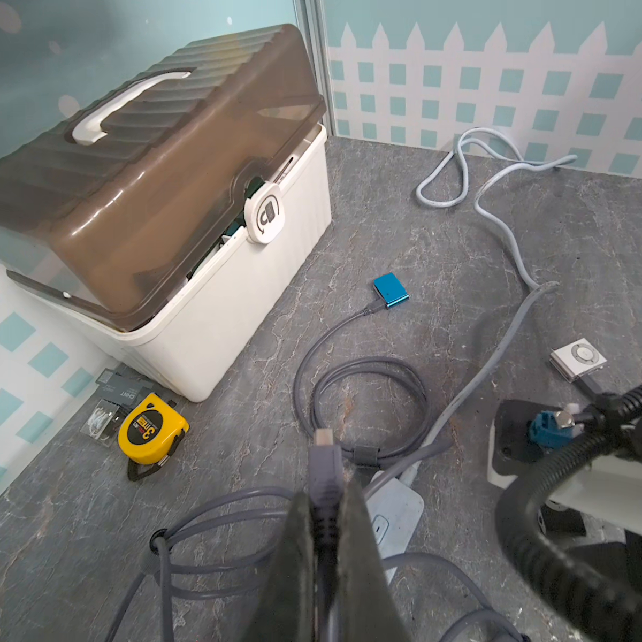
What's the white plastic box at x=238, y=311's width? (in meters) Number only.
0.326
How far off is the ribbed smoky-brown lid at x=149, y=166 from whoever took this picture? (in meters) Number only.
0.261
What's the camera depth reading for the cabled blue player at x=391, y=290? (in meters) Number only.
0.429
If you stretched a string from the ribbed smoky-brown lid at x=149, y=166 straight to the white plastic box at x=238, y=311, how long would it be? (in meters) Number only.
0.158
